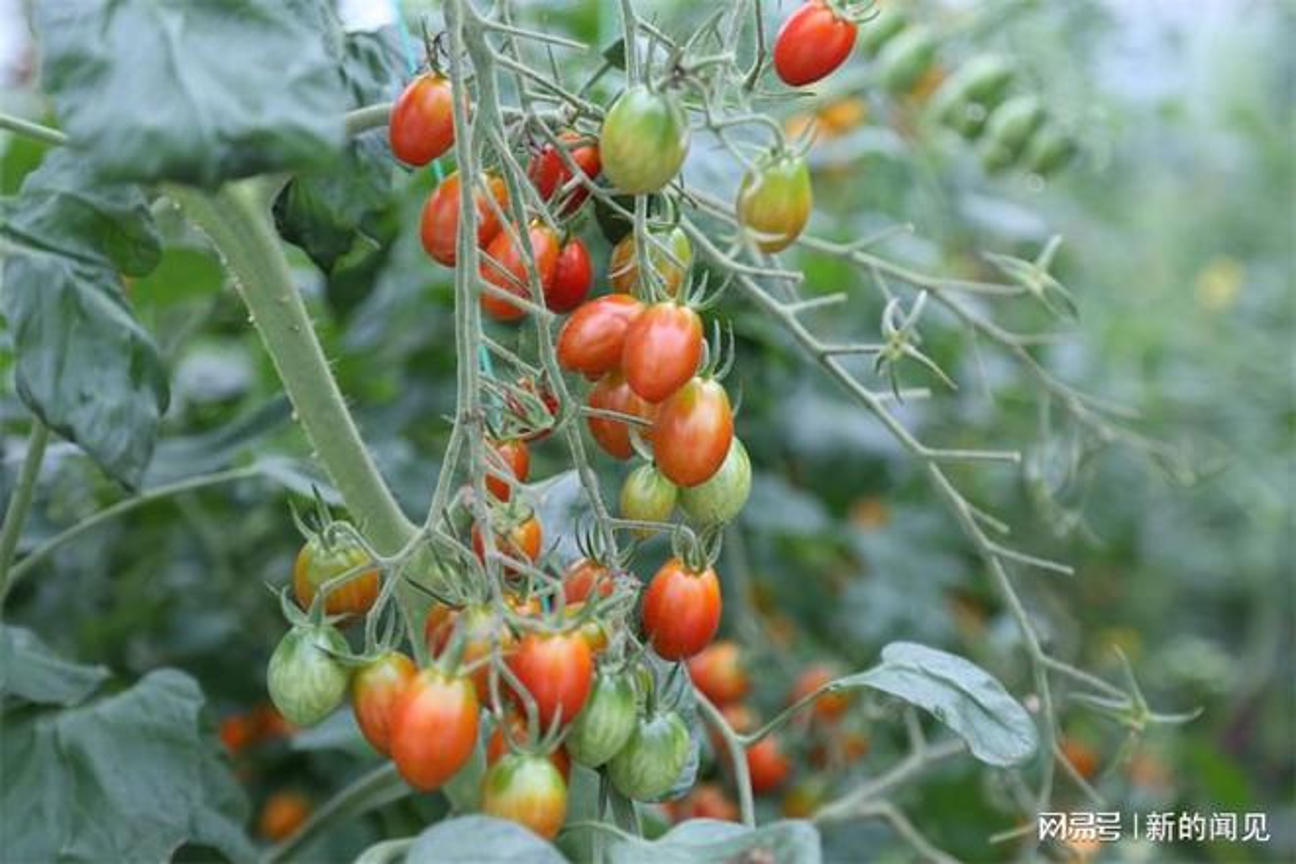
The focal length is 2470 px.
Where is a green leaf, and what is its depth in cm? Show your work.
Pixel: (955, 700)
Endpoints: (882, 656), (1037, 747)
Span in the image = sqrt((1037 - 882)^2 + (747 - 656)^2) = 180 px
Physical span: about 6.2 cm
Distance = focal length * physical span / span in the image = 2470 * 6.2 / 180 = 85.1 cm
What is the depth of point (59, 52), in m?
0.699
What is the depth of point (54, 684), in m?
0.969
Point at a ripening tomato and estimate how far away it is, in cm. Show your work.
Pixel: (434, 727)
Endpoints: (419, 788), (446, 674)
Span in the image = sqrt((446 - 419)^2 + (788 - 674)^2) = 117 px
Physical span: about 3.4 cm
Distance = focal length * physical span / span in the image = 2470 * 3.4 / 117 = 71.8 cm
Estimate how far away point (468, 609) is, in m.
0.738
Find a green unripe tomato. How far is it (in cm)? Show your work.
Pixel: (643, 140)
Endpoints: (633, 193), (654, 91)
Span in the image = sqrt((654 - 633)^2 + (193 - 91)^2) = 104 px
Physical span: about 3.1 cm
Distance = focal length * physical span / span in the image = 2470 * 3.1 / 104 = 73.6 cm
